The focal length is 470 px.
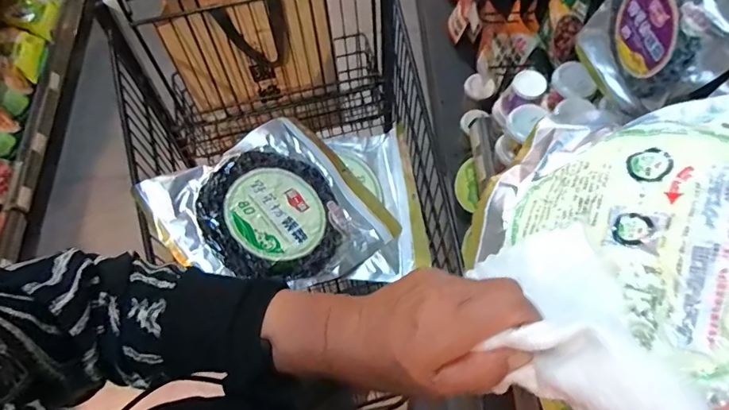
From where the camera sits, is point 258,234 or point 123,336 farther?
point 258,234

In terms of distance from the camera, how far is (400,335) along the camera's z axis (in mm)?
295

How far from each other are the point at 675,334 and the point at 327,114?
0.806 metres

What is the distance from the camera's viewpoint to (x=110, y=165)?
1.646m

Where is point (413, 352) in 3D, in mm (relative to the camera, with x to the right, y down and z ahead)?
(30, 91, 289)

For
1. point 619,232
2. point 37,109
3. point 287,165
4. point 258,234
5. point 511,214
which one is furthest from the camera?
point 37,109

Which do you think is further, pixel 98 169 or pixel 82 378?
pixel 98 169

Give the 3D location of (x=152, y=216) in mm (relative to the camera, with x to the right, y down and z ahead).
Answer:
(-270, 15, 594)

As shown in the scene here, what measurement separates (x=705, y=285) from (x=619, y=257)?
0.049m

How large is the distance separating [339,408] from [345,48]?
2.810 feet

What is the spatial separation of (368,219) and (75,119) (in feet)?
4.756

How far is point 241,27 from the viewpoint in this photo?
800mm

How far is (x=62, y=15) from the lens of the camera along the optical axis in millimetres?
1734

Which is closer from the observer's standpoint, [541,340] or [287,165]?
[541,340]

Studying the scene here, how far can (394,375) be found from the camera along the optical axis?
29.3 centimetres

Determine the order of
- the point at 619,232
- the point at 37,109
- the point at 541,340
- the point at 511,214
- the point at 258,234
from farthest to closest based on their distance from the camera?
the point at 37,109, the point at 258,234, the point at 511,214, the point at 619,232, the point at 541,340

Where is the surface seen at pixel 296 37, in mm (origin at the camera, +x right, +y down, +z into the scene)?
(-121, -298, 834)

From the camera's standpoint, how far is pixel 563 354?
272 millimetres

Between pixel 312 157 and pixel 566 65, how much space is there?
61.9cm

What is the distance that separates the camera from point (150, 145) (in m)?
0.726

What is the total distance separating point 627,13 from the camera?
78.3 centimetres

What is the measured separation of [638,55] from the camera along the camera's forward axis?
2.565 feet

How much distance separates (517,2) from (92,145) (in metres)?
1.477
